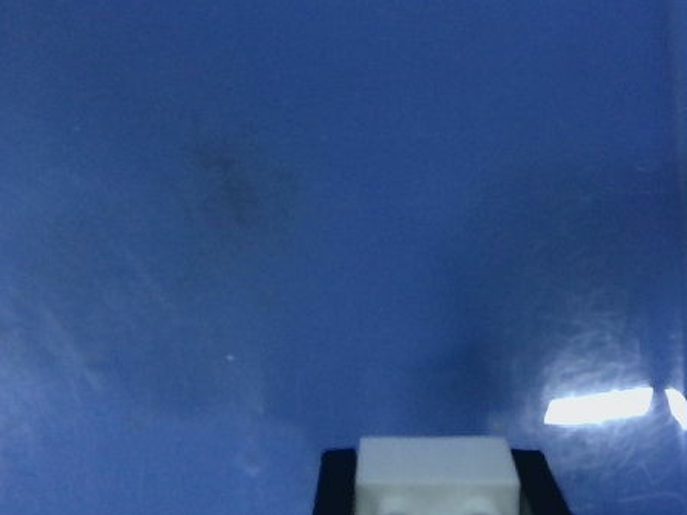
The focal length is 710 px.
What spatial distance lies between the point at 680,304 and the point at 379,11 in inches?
3.94

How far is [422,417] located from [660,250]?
0.070m

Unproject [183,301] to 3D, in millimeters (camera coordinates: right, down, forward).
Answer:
(-38, 10, 172)

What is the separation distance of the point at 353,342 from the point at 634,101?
88mm

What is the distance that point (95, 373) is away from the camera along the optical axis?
175 mm

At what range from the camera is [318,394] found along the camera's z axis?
175mm

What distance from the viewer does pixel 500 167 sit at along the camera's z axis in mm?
165

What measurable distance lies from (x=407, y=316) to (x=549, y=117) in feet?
0.190

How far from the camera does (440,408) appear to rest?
174mm

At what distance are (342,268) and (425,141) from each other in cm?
3.6

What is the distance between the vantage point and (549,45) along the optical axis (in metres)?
0.161

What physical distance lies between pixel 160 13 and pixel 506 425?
0.417 ft

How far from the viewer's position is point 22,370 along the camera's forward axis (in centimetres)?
17.6

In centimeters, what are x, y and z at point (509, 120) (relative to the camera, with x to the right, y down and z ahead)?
(3.9, -3.2, 16.4)

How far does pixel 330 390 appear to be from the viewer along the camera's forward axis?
17.4 centimetres

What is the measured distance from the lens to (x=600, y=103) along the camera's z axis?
6.40 inches

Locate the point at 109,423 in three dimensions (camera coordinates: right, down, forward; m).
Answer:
(-0.056, 0.040, 0.177)

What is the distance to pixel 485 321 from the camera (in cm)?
17.1
